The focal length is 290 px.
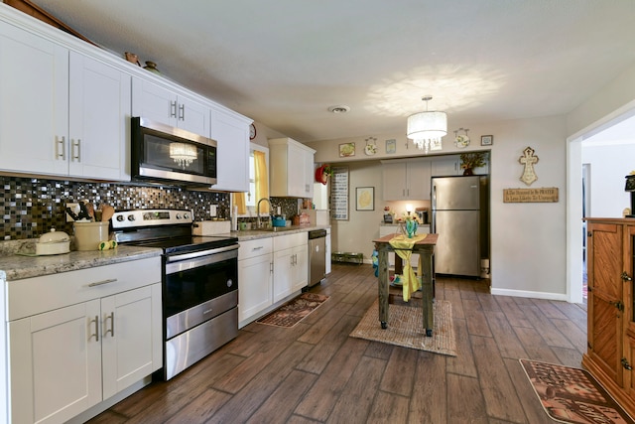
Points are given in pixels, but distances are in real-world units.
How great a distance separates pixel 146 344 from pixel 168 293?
32cm

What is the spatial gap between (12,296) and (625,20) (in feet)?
12.3

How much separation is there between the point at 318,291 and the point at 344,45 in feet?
10.1

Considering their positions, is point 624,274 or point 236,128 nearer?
point 624,274

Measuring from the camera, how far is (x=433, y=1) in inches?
68.4

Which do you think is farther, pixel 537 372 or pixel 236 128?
pixel 236 128

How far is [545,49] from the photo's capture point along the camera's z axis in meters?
2.25

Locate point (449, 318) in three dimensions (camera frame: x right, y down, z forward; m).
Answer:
(1.42, 1.14, 3.14)

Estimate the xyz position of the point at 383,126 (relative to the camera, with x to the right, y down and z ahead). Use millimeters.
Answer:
(982, -1270, 4352)

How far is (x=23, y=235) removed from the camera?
5.83ft

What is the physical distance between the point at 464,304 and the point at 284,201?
2952 mm

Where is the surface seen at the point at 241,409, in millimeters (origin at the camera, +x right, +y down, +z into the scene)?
(-446, 1160, 1718)

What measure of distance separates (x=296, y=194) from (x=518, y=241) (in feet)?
10.5

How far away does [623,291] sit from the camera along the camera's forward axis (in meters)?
1.78

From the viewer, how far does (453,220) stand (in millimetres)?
4949

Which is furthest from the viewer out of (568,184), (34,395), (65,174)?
(568,184)

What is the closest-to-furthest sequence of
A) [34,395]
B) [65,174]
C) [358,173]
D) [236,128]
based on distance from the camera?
1. [34,395]
2. [65,174]
3. [236,128]
4. [358,173]

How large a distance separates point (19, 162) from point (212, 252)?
1.21m

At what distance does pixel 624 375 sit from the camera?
1.74 m

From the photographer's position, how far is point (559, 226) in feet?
12.6

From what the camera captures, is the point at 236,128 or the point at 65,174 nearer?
the point at 65,174

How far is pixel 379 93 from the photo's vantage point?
313cm

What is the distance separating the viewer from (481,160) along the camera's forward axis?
16.2 ft
